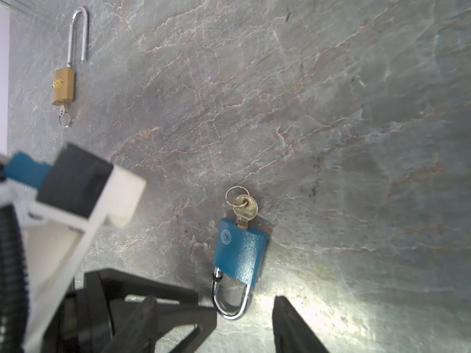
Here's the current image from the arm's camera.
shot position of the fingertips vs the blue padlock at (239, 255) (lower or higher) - lower
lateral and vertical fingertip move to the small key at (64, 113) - 24.1 cm left; 2.7 cm up
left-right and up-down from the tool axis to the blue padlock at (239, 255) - 1.9 cm right; 2.3 cm down
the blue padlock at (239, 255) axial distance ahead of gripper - 5.4 cm
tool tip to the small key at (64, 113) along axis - 30.3 cm
